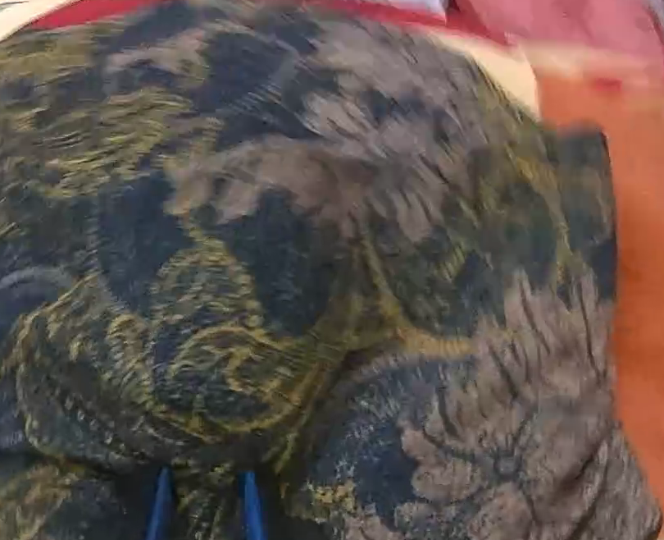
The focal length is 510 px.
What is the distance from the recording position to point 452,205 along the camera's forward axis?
16.8cm

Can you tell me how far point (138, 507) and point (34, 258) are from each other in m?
0.10

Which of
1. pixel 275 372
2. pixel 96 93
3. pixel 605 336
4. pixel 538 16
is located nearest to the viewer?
pixel 275 372

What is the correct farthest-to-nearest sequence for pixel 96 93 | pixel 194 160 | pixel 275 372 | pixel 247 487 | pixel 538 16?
1. pixel 538 16
2. pixel 96 93
3. pixel 194 160
4. pixel 275 372
5. pixel 247 487

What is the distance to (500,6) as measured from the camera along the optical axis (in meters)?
0.65

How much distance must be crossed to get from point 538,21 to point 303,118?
0.63 meters

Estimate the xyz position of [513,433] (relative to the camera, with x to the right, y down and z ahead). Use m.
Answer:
(0.051, 0.041, 0.125)

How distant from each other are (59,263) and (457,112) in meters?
0.16

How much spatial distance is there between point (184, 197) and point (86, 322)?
2.07 inches

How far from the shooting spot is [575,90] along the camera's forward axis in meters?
0.26

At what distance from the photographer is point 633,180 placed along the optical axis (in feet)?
0.74

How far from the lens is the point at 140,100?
200 mm

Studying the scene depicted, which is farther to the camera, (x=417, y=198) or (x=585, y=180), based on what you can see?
(x=585, y=180)

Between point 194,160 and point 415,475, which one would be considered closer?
point 415,475

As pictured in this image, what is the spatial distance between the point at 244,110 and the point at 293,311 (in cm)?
9.6

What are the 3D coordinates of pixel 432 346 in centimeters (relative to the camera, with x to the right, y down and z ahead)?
(2.9, 2.1, 14.1)

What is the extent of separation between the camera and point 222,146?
0.18m

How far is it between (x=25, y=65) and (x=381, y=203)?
20.4 centimetres

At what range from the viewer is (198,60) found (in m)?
0.21

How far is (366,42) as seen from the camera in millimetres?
219

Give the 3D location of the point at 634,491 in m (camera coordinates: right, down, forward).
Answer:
(0.087, 0.054, 0.111)

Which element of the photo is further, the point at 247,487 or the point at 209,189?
the point at 209,189

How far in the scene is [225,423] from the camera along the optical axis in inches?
4.47
